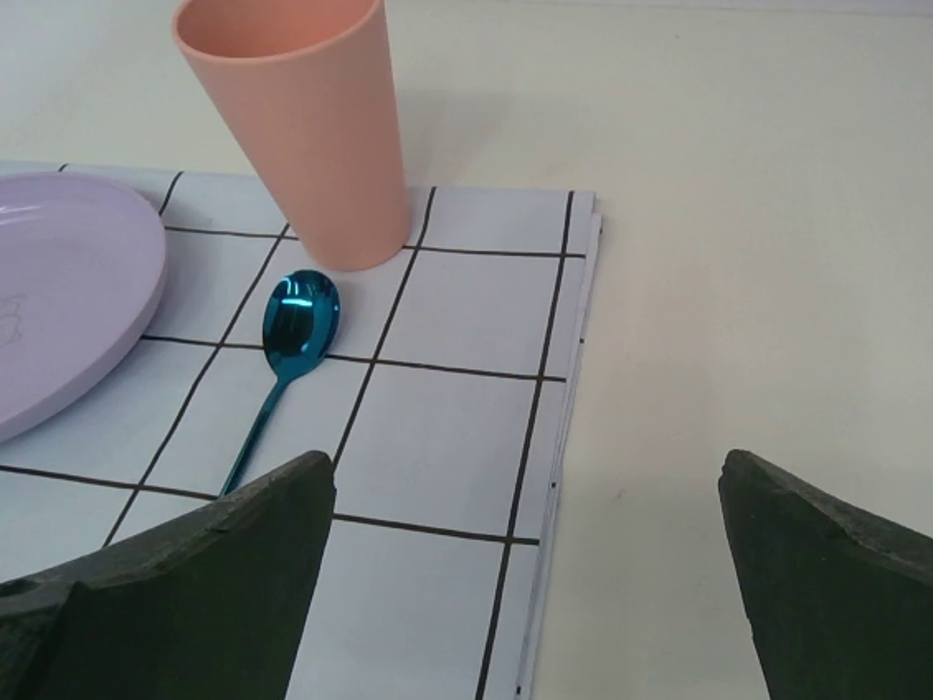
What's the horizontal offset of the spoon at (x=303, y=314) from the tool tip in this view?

left: 10.8 centimetres

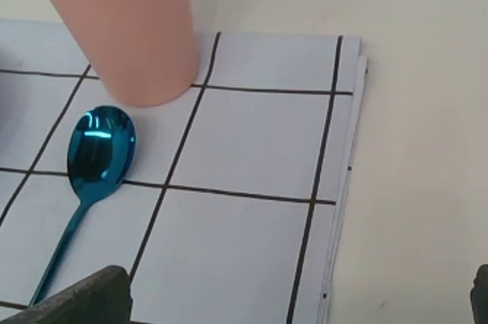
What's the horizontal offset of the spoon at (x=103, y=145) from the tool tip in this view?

left: 10.7 centimetres

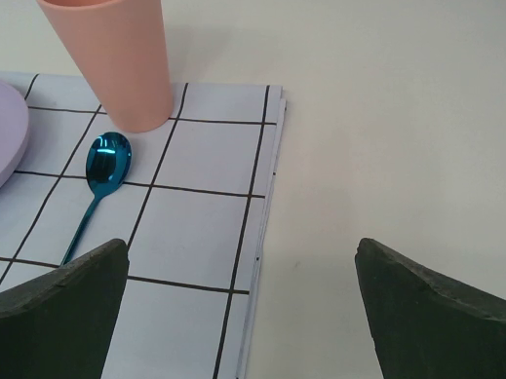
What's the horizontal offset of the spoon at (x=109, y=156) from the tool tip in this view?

left: 10.7 centimetres

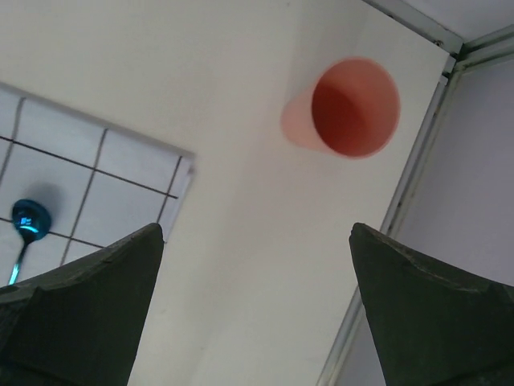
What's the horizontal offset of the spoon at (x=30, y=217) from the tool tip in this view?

left: 23.0 centimetres

